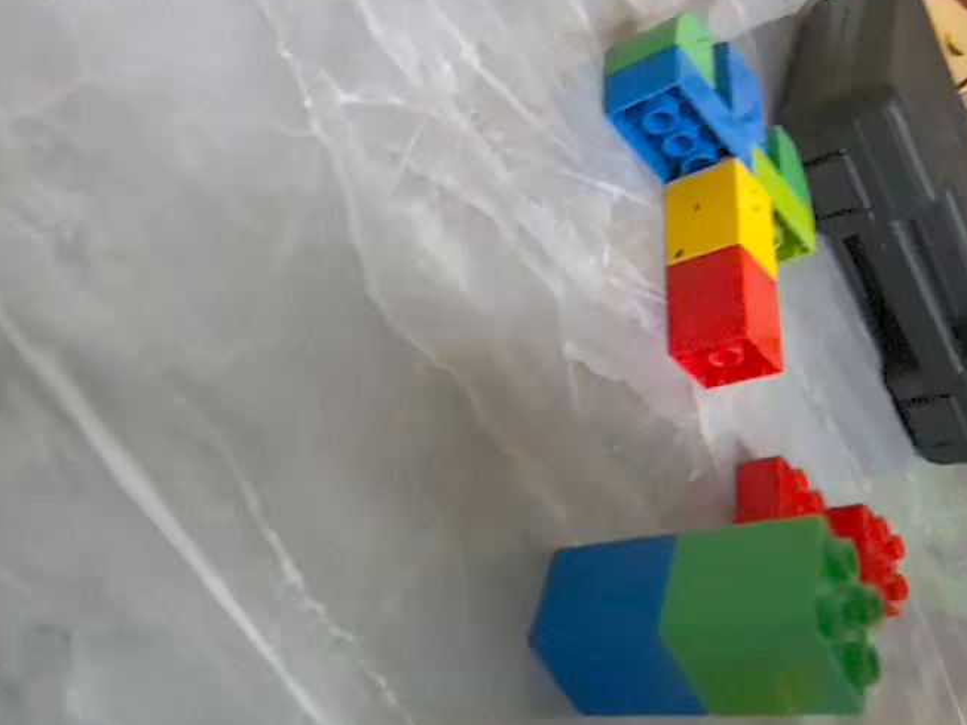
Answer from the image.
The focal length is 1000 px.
Can you estimate how wide the green brick at (x=765, y=608) actually is? Reply in plain English.
About 2.0 inches, judging by the image.
